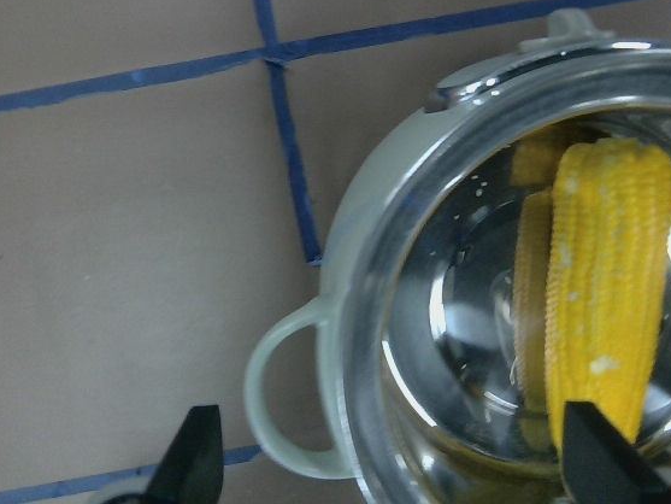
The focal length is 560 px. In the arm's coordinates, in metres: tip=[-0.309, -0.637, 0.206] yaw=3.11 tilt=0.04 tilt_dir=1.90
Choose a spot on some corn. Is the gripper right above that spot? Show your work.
Corn: at (614, 183)
Going straight down, the gripper lands at: (372, 332)
Gap right in the image ≈ 0.115 m
Gap up in the image ≈ 0.058 m
Image right, in the arm's axes = (cos(yaw), sin(yaw)) = (cos(3.11), sin(3.11)) = (-1.000, 0.032)
Image up, in the arm's axes = (-sin(yaw), cos(yaw)) = (-0.032, -1.000)
Move = gap right · image right + gap up · image up = 0.115 · (-1.000, 0.032) + 0.058 · (-0.032, -1.000) = (-0.117, -0.054) m
Goal = tip + move = (-0.309, -0.637) + (-0.117, -0.054) = (-0.426, -0.691) m
Length of the move = √((-0.117)² + (-0.054)²) = 0.129 m
Lined up (within 0.02 m)? 0.129 ≥ 0.02, so no
